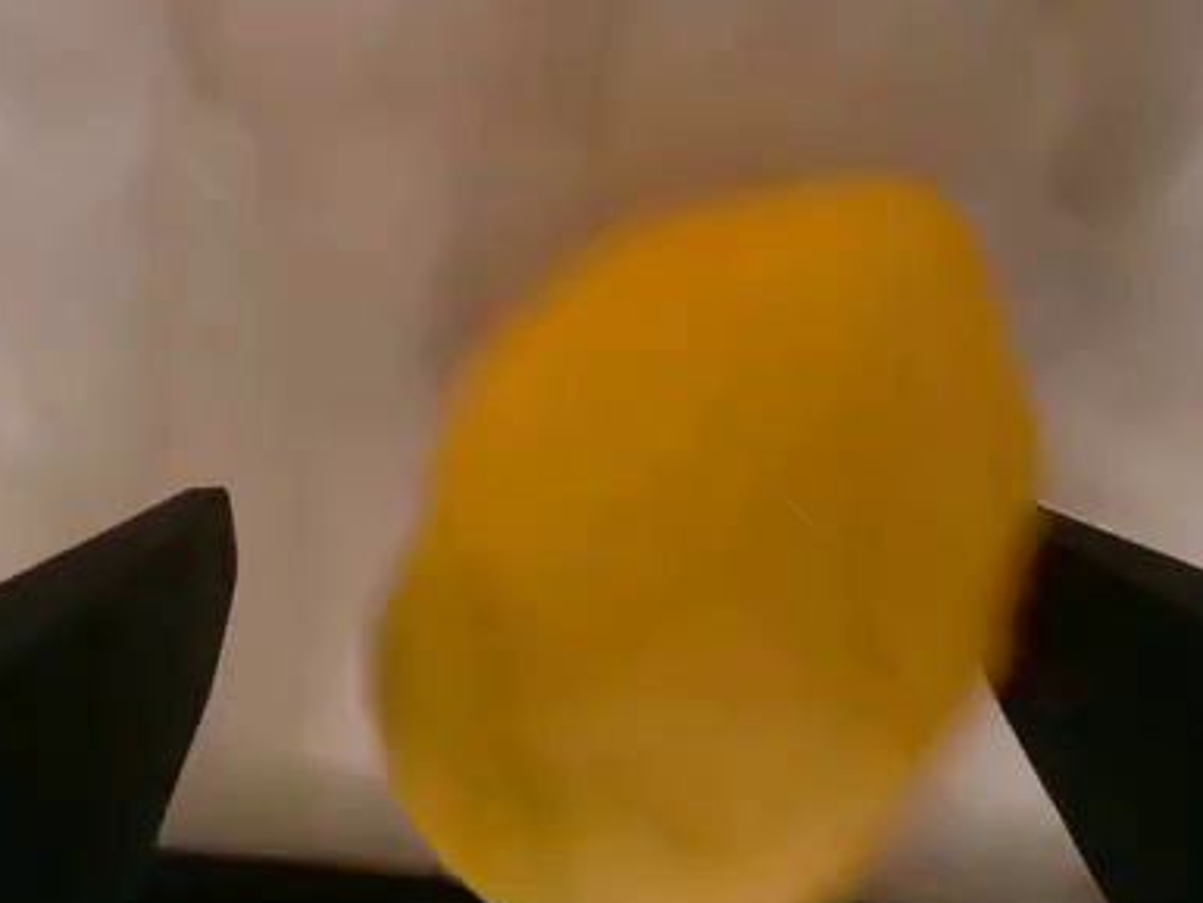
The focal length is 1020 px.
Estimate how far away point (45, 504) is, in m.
0.132
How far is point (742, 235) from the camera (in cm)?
8.5
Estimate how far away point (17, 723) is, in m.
0.069
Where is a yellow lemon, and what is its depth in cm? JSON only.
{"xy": [704, 551], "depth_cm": 8.0}
